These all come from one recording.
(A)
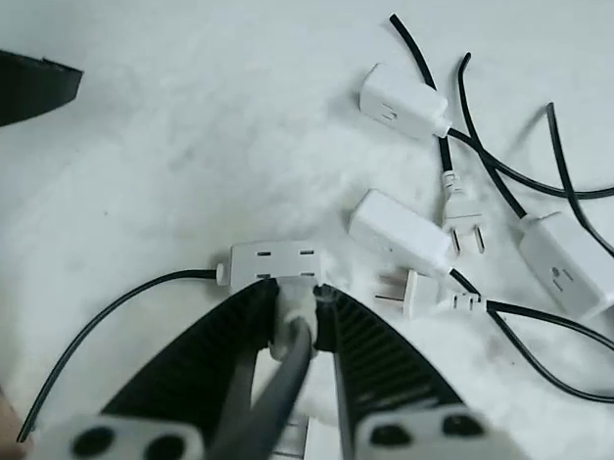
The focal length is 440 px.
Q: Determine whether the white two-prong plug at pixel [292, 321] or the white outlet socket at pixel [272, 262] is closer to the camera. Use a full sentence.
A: Comparing the white two-prong plug at pixel [292, 321] with the white outlet socket at pixel [272, 262], the nearer to the camera is the white two-prong plug.
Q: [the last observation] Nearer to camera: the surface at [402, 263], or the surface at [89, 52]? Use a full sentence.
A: Between the surface at [402, 263] and the surface at [89, 52], the one that comes first in depth is the surface at [402, 263].
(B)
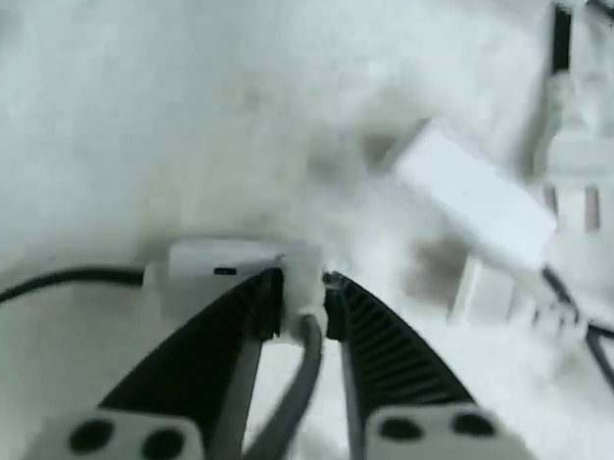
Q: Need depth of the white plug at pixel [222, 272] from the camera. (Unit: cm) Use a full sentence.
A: In camera coordinates, the white plug at pixel [222, 272] has a depth of 14.4 cm.
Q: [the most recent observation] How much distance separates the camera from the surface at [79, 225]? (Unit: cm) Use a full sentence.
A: The range from the camera to the surface at [79, 225] is 14.6 cm.
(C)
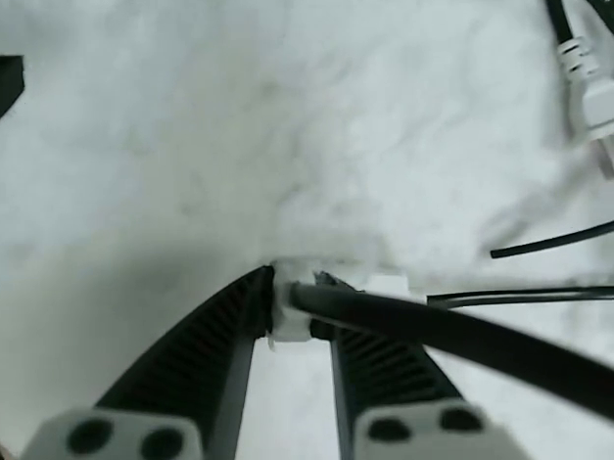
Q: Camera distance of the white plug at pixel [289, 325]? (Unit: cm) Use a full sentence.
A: Along the camera's viewing axis, the white plug at pixel [289, 325] is 12.4 cm out.
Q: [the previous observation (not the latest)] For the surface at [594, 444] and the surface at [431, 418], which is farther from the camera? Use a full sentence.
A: Seen from the camera, of the surface at [594, 444] and the surface at [431, 418] the further one is the surface at [594, 444].
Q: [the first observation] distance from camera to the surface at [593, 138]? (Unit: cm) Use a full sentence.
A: The surface at [593, 138] appears at a camera distance of 26.9 cm.
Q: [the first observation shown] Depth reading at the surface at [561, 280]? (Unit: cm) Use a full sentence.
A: The camera's distance to the surface at [561, 280] comes out to 21.7 cm.
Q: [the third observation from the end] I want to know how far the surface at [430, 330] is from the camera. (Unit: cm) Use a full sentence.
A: The surface at [430, 330] appears at a camera distance of 22.6 cm.
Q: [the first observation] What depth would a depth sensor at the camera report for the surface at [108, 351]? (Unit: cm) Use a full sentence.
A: Looking through the camera, the surface at [108, 351] is about 22.2 cm away.
